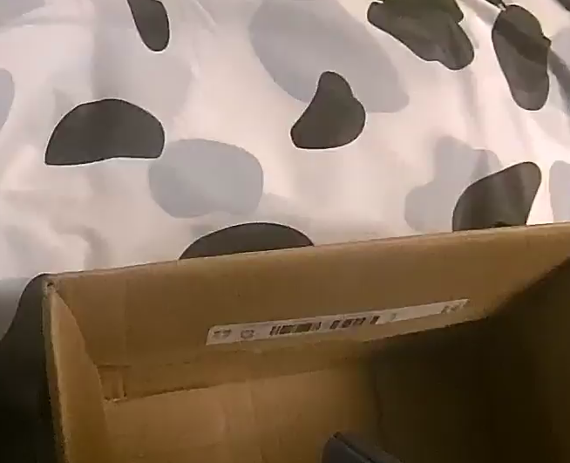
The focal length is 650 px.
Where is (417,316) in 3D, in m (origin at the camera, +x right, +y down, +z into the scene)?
(0.065, 0.040, 0.311)

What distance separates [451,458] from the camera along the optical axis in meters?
0.379

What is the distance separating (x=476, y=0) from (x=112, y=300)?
28.3 cm

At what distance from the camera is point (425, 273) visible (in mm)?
277

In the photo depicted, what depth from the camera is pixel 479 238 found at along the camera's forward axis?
267 mm

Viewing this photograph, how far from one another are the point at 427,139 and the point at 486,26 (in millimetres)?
100

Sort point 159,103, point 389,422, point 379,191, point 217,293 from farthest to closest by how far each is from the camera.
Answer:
point 389,422
point 379,191
point 159,103
point 217,293

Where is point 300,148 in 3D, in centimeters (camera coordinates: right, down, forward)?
(0.8, -3.8, 29.7)

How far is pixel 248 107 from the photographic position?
0.961ft

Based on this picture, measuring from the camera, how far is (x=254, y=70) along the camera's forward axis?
29.7 cm

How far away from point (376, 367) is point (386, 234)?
120 mm

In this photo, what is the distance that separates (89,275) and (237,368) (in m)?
0.152

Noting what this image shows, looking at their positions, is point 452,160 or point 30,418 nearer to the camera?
point 30,418

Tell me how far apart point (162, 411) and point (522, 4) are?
33.6cm

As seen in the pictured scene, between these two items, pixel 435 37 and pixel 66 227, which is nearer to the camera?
pixel 66 227

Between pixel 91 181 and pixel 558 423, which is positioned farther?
pixel 558 423

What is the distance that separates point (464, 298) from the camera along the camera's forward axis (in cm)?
30.9

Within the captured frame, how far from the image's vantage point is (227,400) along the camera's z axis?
36.6 centimetres

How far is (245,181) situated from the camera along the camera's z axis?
0.942ft

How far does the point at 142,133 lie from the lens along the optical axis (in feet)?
0.898

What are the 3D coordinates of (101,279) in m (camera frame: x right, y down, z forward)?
(-0.064, 0.017, 0.220)

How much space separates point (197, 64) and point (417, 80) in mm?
113

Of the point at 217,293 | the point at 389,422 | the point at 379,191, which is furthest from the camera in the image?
the point at 389,422
